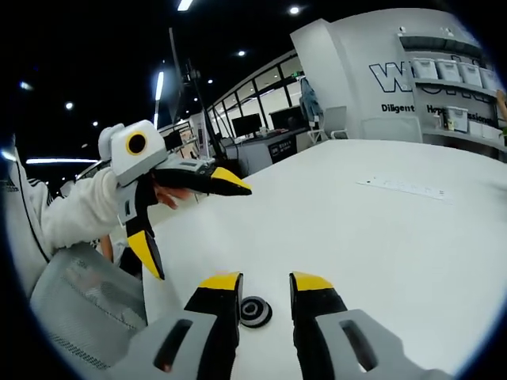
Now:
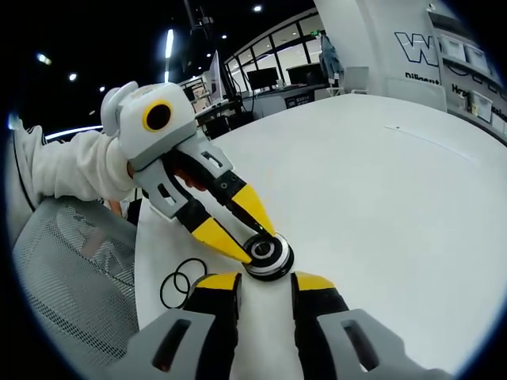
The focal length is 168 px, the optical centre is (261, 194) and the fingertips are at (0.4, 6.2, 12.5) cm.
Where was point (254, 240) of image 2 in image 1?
[243, 302]
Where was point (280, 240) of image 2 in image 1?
[261, 300]
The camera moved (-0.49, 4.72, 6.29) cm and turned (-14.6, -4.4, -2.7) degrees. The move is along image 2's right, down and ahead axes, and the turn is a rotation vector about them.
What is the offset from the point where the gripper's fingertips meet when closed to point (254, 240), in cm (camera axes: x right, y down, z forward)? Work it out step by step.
In image 1: (243, 302)
Lens distortion: too large to triangulate
Depth ≈ 13.7 cm
Right of the camera = (x - centre x) · depth / focal length = (254 - 261) · 13.7 / 168 = -0.6 cm
Down from the camera = (y - centre y) · depth / focal length = (240 - 194) · 13.7 / 168 = 3.8 cm
From the fingertips = (right, down, depth) - fingertips = (-0.6, 3.8, 13.7) - (0.4, 6.2, 12.5) = (-1.0, -2.4, 1.2) cm
Between the fingers? no
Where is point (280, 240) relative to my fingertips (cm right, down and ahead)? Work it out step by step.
In image 1: (261, 300)
Lens distortion: too large to triangulate
Depth ≈ 13.1 cm
Right of the camera = (x - centre x) · depth / focal length = (280 - 261) · 13.1 / 168 = 1.5 cm
Down from the camera = (y - centre y) · depth / focal length = (240 - 194) · 13.1 / 168 = 3.6 cm
From the fingertips = (right, down, depth) - fingertips = (1.5, 3.6, 13.1) - (0.4, 6.2, 12.5) = (1.1, -2.6, 0.6) cm
Between the fingers? no
